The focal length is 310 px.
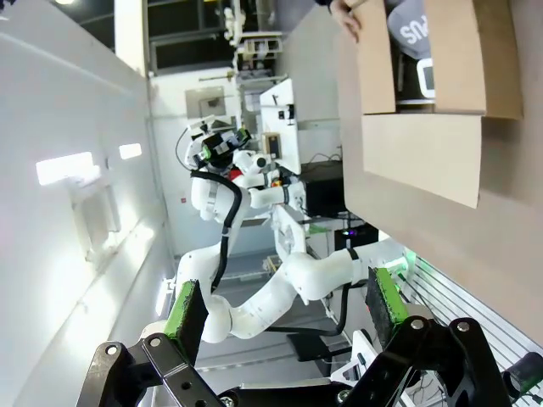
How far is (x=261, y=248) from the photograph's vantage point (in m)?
5.55

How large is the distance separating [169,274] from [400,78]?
5.43 meters

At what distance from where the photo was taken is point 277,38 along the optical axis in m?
4.37

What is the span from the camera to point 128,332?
2.92 meters

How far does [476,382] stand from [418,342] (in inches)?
1.01

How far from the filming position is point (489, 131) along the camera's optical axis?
1.335ft

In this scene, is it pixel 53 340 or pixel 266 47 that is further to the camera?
pixel 266 47

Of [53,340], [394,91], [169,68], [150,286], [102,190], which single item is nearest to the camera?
[394,91]

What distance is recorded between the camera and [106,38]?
466.0 centimetres

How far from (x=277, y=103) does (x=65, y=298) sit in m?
2.11

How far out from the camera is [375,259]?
3.043 feet

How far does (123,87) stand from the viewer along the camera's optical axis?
3.87 meters

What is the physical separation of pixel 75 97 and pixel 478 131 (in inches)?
122.97

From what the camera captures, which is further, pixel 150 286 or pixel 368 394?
pixel 150 286

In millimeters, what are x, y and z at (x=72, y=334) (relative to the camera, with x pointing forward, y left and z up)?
(1821, 1465, -915)

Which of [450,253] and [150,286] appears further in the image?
[150,286]

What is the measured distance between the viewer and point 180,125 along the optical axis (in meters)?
5.55

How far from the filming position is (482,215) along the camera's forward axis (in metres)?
0.46

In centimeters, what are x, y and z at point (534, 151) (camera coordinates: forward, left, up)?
(32.3, -37.5, 8.4)

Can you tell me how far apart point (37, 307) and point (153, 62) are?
508.5 cm

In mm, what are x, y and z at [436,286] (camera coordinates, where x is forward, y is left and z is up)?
(795, -478, -220)

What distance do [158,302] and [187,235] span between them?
1.96m

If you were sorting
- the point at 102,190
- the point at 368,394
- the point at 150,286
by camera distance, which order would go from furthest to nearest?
the point at 150,286 → the point at 102,190 → the point at 368,394
